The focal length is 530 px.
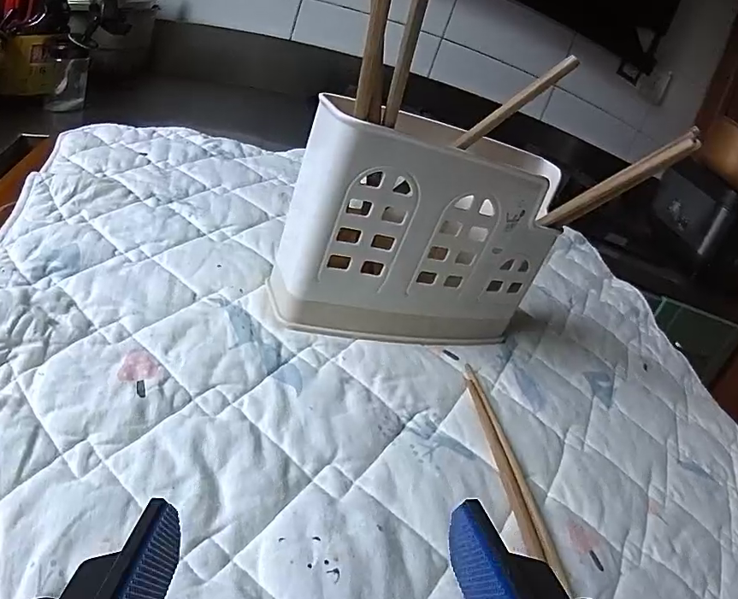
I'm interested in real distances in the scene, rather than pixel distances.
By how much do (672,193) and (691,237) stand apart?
0.12 metres

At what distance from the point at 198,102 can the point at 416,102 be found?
0.53 metres

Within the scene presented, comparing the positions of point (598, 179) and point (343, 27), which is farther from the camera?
point (598, 179)

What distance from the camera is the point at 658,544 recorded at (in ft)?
0.94

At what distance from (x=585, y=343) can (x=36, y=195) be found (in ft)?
1.72

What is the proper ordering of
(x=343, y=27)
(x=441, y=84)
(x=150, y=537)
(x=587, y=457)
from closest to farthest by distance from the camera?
(x=150, y=537), (x=587, y=457), (x=343, y=27), (x=441, y=84)

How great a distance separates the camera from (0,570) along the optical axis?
150 millimetres

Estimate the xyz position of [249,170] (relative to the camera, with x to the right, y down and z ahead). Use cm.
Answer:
(-12.9, -14.6, 56.4)

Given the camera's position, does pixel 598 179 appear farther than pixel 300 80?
Yes

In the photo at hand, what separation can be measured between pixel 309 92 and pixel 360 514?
1.06 meters

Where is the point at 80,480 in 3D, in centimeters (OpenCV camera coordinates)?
(-12.8, 7.8, 20.0)

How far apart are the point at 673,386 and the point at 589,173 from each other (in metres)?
1.04

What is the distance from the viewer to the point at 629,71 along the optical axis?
1.24 m

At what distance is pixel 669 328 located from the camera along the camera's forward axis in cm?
102.8

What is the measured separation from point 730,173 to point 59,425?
1.35 m

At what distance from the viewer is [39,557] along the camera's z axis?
0.16m

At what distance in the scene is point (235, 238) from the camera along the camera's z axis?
429 mm

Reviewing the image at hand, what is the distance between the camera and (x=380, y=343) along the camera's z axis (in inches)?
14.57

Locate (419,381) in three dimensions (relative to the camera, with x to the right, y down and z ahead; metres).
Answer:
(0.033, 0.053, 0.343)

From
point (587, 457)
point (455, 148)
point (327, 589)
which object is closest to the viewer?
point (327, 589)

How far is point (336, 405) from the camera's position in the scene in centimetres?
29.7

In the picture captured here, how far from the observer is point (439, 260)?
347 millimetres

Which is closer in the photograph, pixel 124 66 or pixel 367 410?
pixel 367 410
